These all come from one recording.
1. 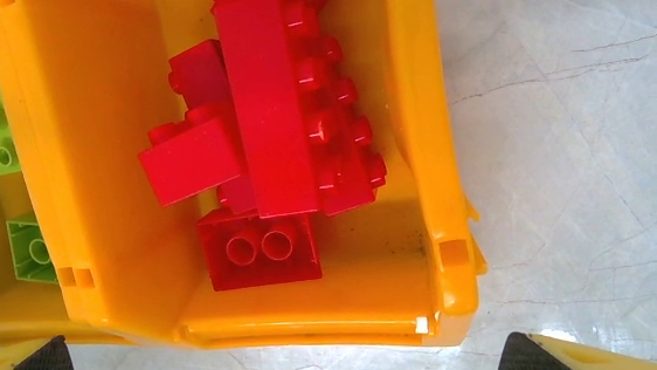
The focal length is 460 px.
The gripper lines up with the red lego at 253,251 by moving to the left.
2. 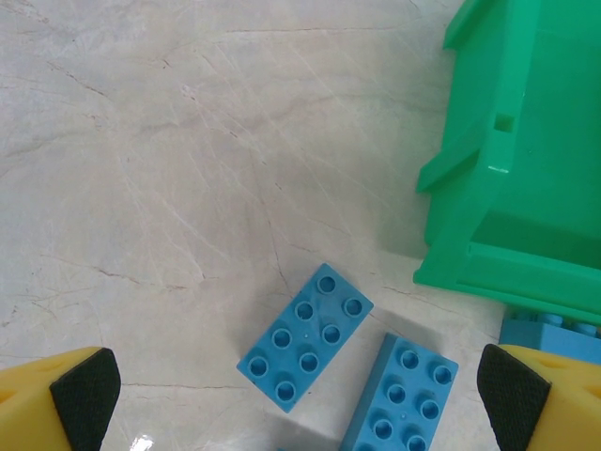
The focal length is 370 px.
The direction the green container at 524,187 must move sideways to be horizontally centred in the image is left.
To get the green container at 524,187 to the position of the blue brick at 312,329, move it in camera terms 12.0 centimetres to the left, 6.9 centimetres down and 3.3 centimetres back.
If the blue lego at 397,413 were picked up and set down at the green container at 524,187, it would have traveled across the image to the right.
